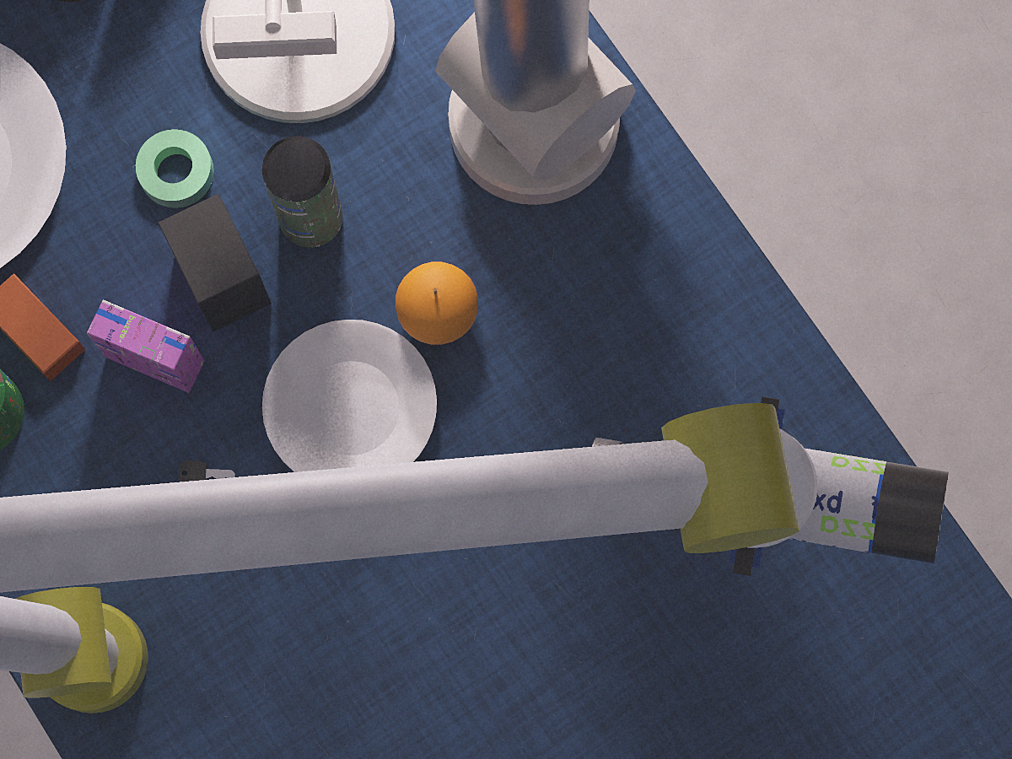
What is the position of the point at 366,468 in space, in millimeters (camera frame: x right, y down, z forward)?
(-74, 47, 1128)

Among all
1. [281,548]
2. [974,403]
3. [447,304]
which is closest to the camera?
[281,548]

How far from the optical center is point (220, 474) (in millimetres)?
1710

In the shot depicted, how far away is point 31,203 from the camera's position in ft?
5.736

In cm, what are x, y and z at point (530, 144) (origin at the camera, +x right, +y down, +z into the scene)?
(1.9, -18.2, 163.7)

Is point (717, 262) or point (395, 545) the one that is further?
point (717, 262)

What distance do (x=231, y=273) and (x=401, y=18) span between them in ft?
0.968

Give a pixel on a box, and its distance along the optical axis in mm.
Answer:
(215, 262), 1659 mm

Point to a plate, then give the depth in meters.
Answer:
(348,398), 1.723 meters

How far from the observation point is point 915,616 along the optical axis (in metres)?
1.687

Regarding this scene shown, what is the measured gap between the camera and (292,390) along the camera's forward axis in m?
1.719

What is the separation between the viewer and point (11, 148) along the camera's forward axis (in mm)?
1771

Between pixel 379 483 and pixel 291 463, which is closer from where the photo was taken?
pixel 379 483

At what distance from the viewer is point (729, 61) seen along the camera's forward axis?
275.9cm

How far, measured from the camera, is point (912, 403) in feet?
8.715

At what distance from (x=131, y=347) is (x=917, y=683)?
2.210ft

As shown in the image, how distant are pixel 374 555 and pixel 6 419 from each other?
0.637 m

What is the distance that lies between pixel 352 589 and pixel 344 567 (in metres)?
0.018

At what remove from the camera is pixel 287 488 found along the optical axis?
1.110 m
